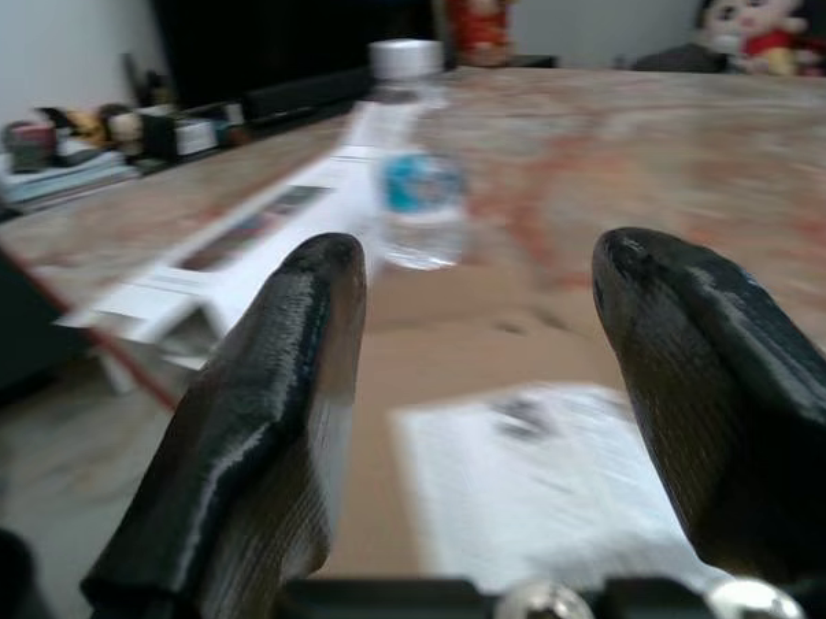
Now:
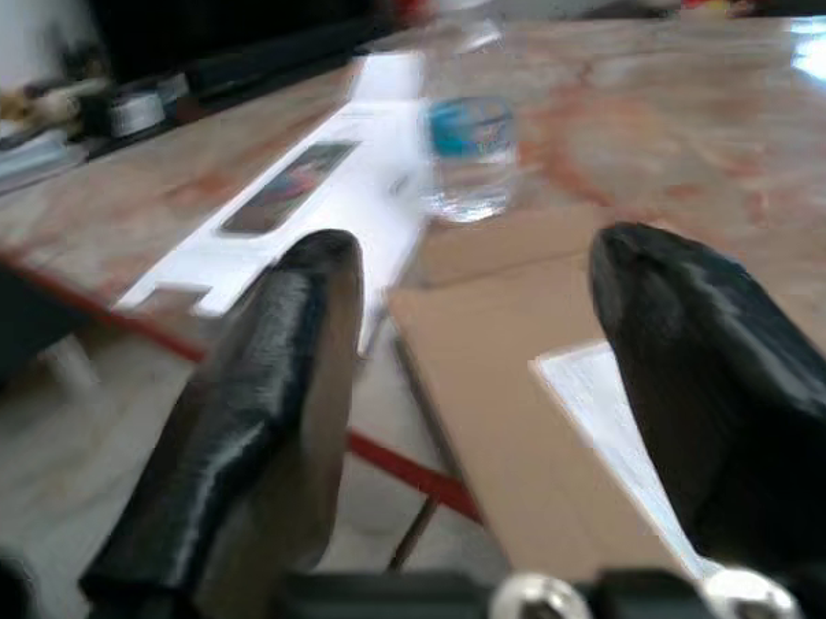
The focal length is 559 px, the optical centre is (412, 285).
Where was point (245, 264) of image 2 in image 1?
[180, 301]
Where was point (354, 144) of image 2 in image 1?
[328, 189]
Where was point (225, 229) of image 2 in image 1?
[180, 263]
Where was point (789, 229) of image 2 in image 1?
hidden
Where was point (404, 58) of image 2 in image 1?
[400, 107]
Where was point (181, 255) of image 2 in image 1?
[136, 284]
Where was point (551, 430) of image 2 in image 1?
[390, 480]
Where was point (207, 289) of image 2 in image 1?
[142, 319]
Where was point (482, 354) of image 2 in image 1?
[362, 400]
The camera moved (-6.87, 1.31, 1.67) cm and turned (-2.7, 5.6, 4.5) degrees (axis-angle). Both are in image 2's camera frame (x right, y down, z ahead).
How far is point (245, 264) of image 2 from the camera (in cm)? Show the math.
In image 1: (180, 301)
Lens distortion: small
Without the rotation = (180, 301) rotated by (2.7, -5.6, -4.5) degrees = (114, 296)
Disparity in x = 114 - 245 = -131 px
Pixels from centre = 114 - 412 = -298 px
Depth = (focal length * move right - pixels from centre * move ahead) / disparity = (559 * (-6.87) - (-298) * 1.67) / (-131) = (-3840.33 - (-497.66)) / (-131) = -3342.67 / (-131) = 25.5 cm
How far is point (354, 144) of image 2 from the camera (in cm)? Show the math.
In image 1: (328, 189)
Lens distortion: small
Without the rotation = (328, 189) rotated by (2.7, -5.6, -4.5) degrees = (261, 169)
Disparity in x = 261 - 354 = -93 px
Pixels from centre = 261 - 412 = -151 px
Depth = (focal length * move right - pixels from centre * move ahead) / disparity = (559 * (-6.87) - (-151) * 1.67) / (-93) = (-3840.33 - (-252.17)) / (-93) = -3588.16 / (-93) = 38.6 cm
